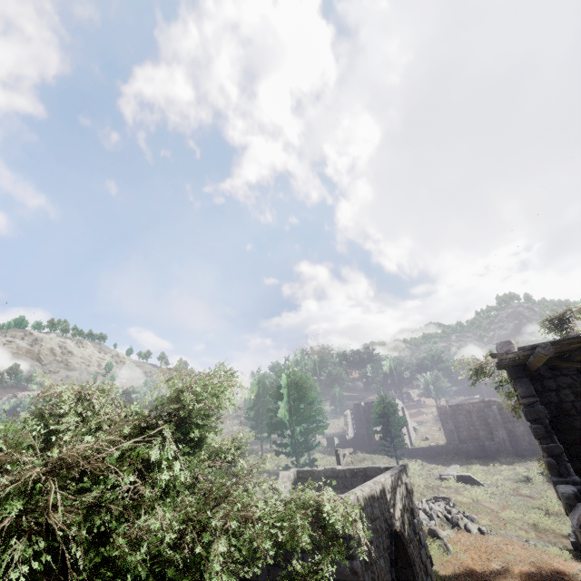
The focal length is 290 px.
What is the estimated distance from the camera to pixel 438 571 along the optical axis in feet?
42.2

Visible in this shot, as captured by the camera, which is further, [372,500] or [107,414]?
[372,500]

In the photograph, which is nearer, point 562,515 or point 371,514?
point 371,514

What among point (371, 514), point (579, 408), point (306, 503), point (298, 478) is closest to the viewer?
point (306, 503)

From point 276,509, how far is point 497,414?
39.4 metres

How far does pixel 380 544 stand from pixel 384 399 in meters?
22.9

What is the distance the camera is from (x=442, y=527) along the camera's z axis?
56.3 ft

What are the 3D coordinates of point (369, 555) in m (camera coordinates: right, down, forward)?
(2.14, 7.22, 7.92)

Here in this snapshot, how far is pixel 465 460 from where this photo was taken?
32500 mm

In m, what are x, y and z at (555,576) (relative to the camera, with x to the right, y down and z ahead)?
(11.52, 12.43, 12.65)

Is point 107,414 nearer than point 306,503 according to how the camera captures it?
No

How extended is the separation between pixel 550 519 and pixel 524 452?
1577 centimetres

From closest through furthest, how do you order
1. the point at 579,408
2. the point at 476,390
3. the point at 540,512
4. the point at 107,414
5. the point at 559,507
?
the point at 107,414 < the point at 579,408 < the point at 540,512 < the point at 559,507 < the point at 476,390

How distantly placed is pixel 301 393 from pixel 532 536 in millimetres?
16529

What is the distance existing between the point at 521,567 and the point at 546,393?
31.5ft

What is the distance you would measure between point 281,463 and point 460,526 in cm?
2252

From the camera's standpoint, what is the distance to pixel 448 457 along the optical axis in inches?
1320

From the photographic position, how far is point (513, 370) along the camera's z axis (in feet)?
31.3

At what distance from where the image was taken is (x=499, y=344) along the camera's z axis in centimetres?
1032

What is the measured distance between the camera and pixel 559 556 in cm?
1432

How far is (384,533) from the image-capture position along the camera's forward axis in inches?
353

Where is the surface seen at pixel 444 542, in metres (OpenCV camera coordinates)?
(7.96, 13.03, 15.03)

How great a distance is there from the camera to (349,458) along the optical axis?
3456 cm
